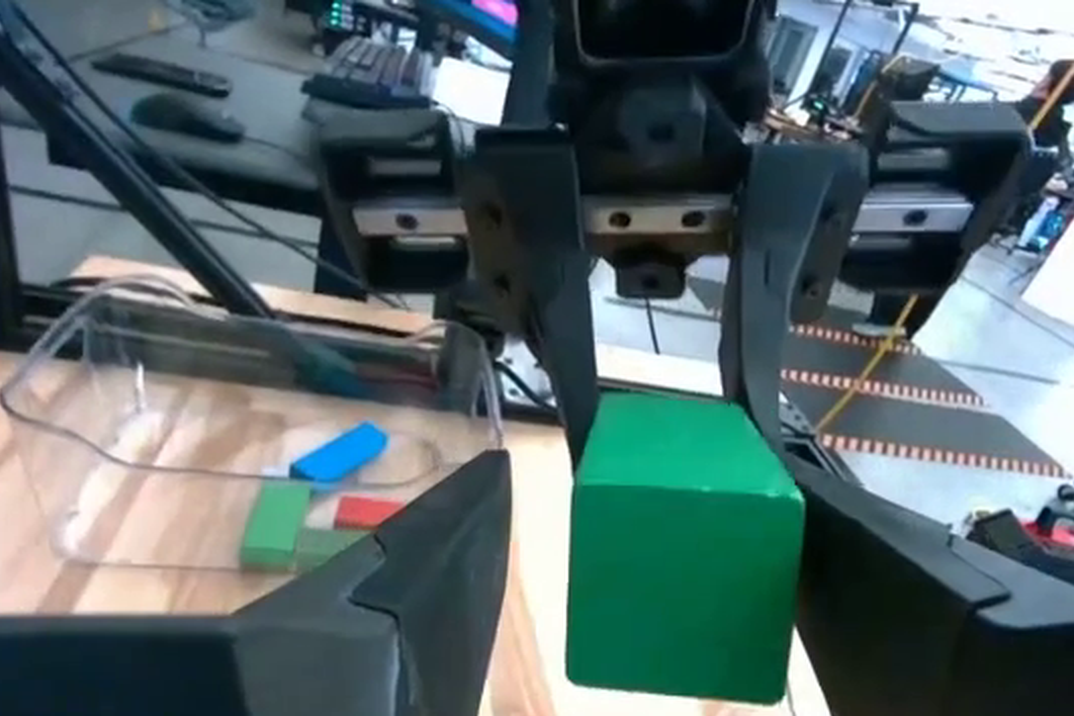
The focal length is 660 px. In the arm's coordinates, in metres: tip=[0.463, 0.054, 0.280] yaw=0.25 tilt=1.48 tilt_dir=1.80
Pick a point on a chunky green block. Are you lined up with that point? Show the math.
Chunky green block: pixel (686, 498)
Where the gripper would land if it went straight down: (646, 477)
Offset right in the picture ≈ -0.001 m
Offset up in the picture ≈ -0.023 m
Picture right, in the arm's axes = (cos(yaw), sin(yaw)) = (cos(0.25), sin(0.25)) = (0.969, 0.247)
Picture up, in the arm's axes = (-sin(yaw), cos(yaw)) = (-0.247, 0.969)
Move = offset right · picture right + offset up · picture up = -0.001 · (0.969, 0.247) + (-0.023) · (-0.247, 0.969) = (0.005, -0.023) m
Target = tip + move = (0.463, 0.054) + (0.005, -0.023) = (0.468, 0.031) m
Distance to move = √(0.005² + (-0.023)²) = 0.024 m
Lined up (within 0.02 m)? 0.024 ≥ 0.02, so no
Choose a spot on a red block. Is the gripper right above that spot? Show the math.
Red block: pixel (363, 512)
Where the gripper would land if it went straight down: (646, 477)
Offset right in the picture ≈ -0.095 m
Offset up in the picture ≈ 0.266 m (as if seen from straight overhead; perspective puts the point's pixel below the landing spot)
Picture right, in the arm's axes = (cos(yaw), sin(yaw)) = (cos(0.25), sin(0.25)) = (0.969, 0.247)
Picture up, in the arm's axes = (-sin(yaw), cos(yaw)) = (-0.247, 0.969)
Move = offset right · picture right + offset up · picture up = -0.095 · (0.969, 0.247) + 0.266 · (-0.247, 0.969) = (-0.158, 0.234) m
Target = tip + move = (0.463, 0.054) + (-0.158, 0.234) = (0.305, 0.288) m
Distance to move = √((-0.158)² + 0.234²) = 0.282 m
Lined up (within 0.02 m)? 0.282 ≥ 0.02, so no
